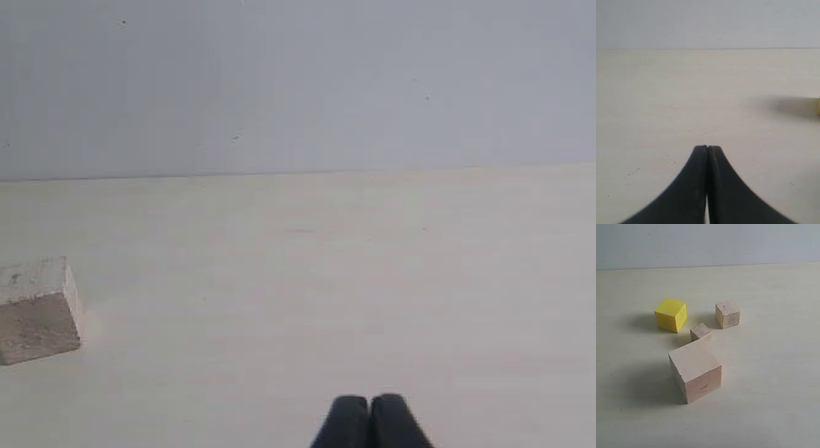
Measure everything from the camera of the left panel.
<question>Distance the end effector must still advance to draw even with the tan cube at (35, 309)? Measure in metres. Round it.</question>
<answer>0.28 m in the pointing direction.</answer>
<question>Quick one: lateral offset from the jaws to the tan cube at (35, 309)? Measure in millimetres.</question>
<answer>219 mm to the left.</answer>
